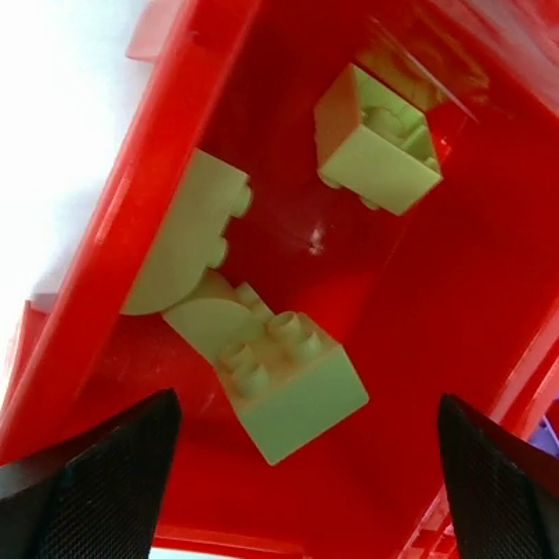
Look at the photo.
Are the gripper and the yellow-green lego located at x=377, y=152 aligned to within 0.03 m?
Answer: No.
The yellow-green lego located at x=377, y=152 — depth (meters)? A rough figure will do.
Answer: Roughly 0.15 m from the viewpoint.
